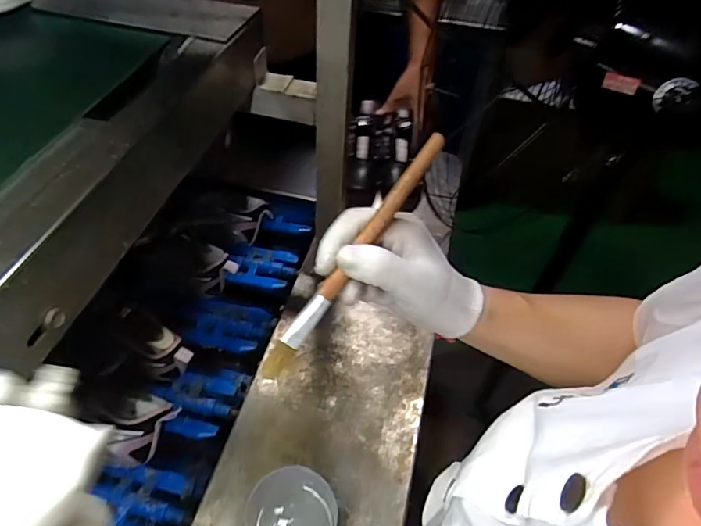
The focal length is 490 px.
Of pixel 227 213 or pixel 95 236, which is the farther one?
pixel 227 213

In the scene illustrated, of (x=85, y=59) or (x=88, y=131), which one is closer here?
(x=88, y=131)

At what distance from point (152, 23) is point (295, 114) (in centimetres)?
19.1

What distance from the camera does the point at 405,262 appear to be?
1.030 feet

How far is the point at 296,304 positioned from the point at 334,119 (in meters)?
0.292

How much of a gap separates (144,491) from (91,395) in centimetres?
13.8

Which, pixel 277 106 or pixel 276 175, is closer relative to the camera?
pixel 277 106

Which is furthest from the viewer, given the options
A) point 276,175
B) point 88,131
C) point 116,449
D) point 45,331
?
point 276,175

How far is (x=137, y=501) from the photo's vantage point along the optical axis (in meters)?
0.593

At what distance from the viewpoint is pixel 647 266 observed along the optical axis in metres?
0.968

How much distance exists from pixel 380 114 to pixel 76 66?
1.814 ft

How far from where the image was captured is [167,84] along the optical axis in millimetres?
531

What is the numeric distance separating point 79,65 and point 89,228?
11.21 inches

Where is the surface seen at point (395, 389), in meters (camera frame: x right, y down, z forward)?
(0.064, 0.178, 0.682)

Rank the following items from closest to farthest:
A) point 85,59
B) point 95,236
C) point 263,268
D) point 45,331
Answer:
point 45,331, point 95,236, point 85,59, point 263,268

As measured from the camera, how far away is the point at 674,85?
1.983 feet

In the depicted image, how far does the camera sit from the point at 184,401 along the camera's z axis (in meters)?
0.687

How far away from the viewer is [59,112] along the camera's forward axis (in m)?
0.546

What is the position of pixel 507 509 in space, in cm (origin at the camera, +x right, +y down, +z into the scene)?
(9.0, 14.1, 27.7)

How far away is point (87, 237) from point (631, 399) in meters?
0.377

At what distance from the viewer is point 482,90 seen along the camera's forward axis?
1013 mm

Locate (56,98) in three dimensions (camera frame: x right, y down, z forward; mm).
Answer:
(-330, -184, 547)

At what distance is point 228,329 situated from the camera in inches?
30.86
